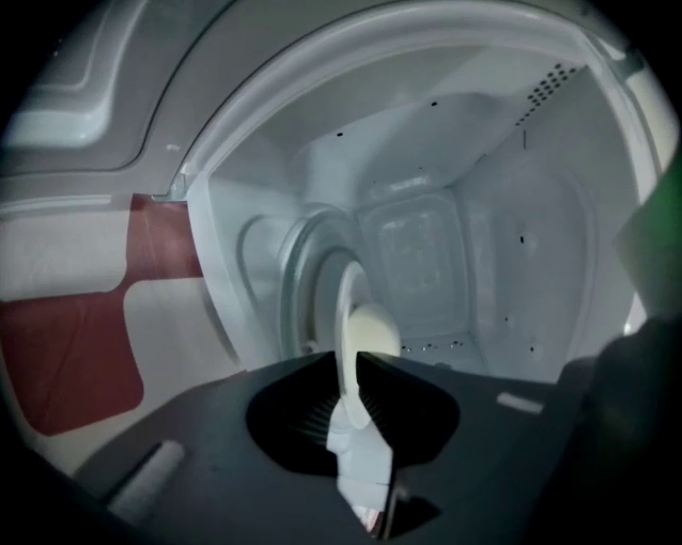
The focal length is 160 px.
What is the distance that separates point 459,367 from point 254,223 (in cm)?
32.5

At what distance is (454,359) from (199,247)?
352mm

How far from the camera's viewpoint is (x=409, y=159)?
0.484 ft

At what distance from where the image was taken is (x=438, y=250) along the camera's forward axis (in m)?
0.261

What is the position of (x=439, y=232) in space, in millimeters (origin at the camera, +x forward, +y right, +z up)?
(252, 173, 71)

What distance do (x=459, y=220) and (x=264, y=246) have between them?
289 millimetres

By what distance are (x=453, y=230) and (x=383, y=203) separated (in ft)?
0.432

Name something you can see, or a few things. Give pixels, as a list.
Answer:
- bun (373, 332)

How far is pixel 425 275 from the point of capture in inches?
11.00

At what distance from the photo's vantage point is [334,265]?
0.164 meters

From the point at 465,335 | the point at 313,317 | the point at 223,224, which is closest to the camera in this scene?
the point at 223,224

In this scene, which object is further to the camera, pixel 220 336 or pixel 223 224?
pixel 220 336

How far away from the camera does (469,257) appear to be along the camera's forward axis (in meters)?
0.226

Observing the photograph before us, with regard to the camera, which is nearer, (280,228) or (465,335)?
(280,228)

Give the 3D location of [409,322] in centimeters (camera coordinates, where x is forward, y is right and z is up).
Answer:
(30.7, 14.1, -10.2)

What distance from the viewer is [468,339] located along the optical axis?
24.5 centimetres

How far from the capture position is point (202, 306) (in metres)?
0.092

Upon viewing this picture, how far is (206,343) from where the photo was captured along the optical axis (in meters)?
0.089
